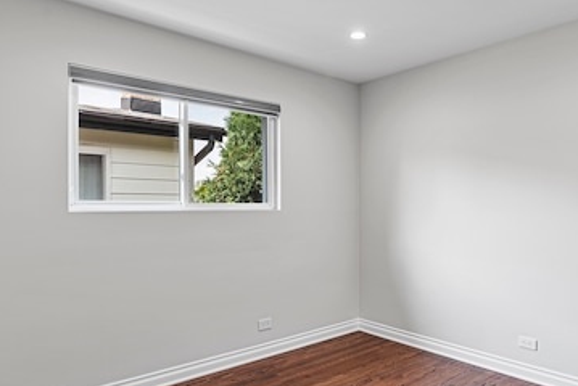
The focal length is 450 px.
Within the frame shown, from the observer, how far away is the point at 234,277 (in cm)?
358

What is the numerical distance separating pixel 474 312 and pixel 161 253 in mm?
2405

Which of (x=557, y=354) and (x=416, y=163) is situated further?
(x=416, y=163)

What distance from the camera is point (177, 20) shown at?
3.10m

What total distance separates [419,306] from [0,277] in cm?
303

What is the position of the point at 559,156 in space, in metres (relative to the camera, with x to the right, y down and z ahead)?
(1.85, -0.25, 2.92)

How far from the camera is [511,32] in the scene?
3.10 meters

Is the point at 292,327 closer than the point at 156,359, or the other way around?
the point at 156,359

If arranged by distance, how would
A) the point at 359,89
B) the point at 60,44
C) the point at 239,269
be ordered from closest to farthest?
the point at 60,44 < the point at 239,269 < the point at 359,89

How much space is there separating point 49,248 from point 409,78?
307 cm

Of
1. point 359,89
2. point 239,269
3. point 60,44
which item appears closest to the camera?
point 60,44

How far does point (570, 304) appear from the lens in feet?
9.31

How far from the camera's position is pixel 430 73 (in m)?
3.80

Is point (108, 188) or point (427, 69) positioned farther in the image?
point (427, 69)

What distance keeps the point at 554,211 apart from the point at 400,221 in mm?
1385

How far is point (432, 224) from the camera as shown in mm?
3761

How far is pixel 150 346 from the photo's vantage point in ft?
10.4

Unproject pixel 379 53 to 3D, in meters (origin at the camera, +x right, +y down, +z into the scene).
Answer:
(0.74, -1.12, 3.62)

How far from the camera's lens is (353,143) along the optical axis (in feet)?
14.5

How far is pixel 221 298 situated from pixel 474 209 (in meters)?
2.08

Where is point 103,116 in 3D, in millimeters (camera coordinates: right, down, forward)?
(-1213, -505, 3152)

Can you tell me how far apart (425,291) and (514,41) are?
2.12 m

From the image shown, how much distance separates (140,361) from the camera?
3112 millimetres
